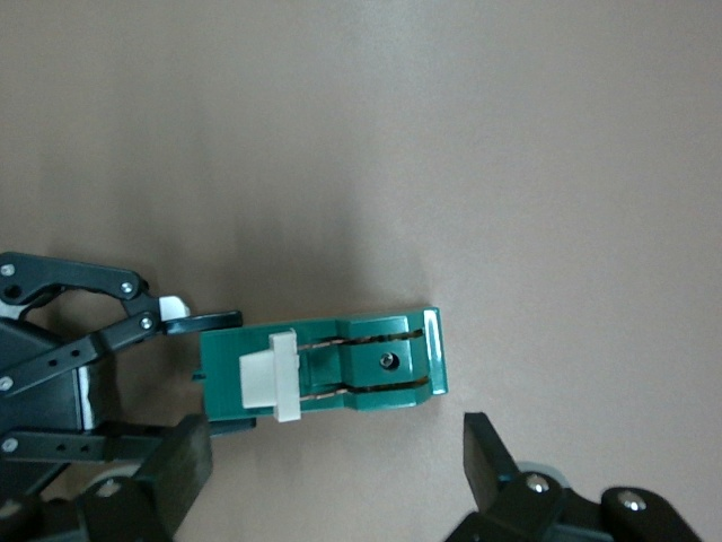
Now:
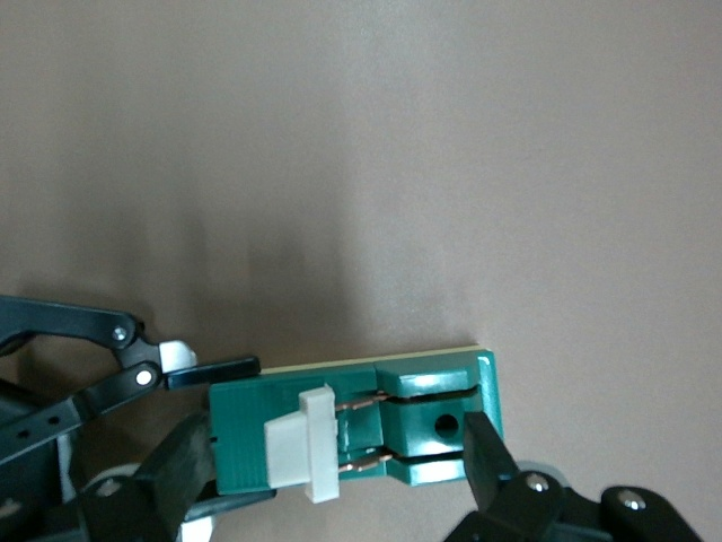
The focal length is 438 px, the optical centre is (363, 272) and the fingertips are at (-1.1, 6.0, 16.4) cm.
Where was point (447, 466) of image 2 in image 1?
[391, 395]
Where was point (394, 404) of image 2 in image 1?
[347, 346]
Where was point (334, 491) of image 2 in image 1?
[296, 414]
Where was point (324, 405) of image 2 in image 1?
[287, 343]
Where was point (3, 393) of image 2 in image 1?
[33, 331]
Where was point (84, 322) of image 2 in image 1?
[98, 277]
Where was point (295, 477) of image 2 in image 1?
[264, 400]
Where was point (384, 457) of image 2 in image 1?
[340, 391]
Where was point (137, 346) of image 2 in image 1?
[141, 298]
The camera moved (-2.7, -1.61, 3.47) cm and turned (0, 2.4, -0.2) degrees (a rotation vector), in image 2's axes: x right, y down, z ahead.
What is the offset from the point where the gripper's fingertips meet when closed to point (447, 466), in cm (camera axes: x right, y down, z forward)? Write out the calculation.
In image 1: (391, 395)
Lens distortion: small
Without the rotation = (391, 395) rotated by (0, -2.4, 0.2) degrees = (372, 395)
Disparity in x = 372 - 447 = -75 px
Pixels from centre = 372 - 363 = 9 px
Depth = (focal length × move right - pixels from centre × move ahead) / disparity = (438 × (-2.7) - 9 × 3.47) / (-75) = (-1182.6 - 31.23) / (-75) = -1213.83 / (-75) = 16.2 cm
Right of the camera = (x - centre x) × depth / focal length = (447 - 363) × 16.2 / 438 = 3.1 cm
Down from the camera = (y - centre y) × depth / focal length = (466 - 272) × 16.2 / 438 = 7.2 cm
From the fingertips = (right, down, depth) - fingertips = (3.1, 7.2, 16.2) - (-1.1, 6.0, 16.4) = (4.2, 1.2, -0.2) cm
Between the fingers? maybe
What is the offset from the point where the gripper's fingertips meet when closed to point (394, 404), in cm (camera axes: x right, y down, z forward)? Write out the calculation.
In image 1: (347, 346)
Lens distortion: small
Without the rotation = (347, 346) rotated by (0, -2.4, 0.2) degrees = (328, 346)
Disparity in x = 328 - 394 = -66 px
Pixels from centre = 328 - 363 = -35 px
Depth = (focal length × move right - pixels from centre × move ahead) / disparity = (438 × (-2.7) - (-35) × 3.47) / (-66) = (-1182.6 - (-121.45)) / (-66) = -1061.15 / (-66) = 16.1 cm
Right of the camera = (x - centre x) × depth / focal length = (394 - 363) × 16.1 / 438 = 1.1 cm
Down from the camera = (y - centre y) × depth / focal length = (404 - 272) × 16.1 / 438 = 4.9 cm
From the fingertips = (right, down, depth) - fingertips = (1.1, 4.9, 16.1) - (-1.1, 6.0, 16.4) = (2.2, -1.1, -0.3) cm
Between the fingers? maybe
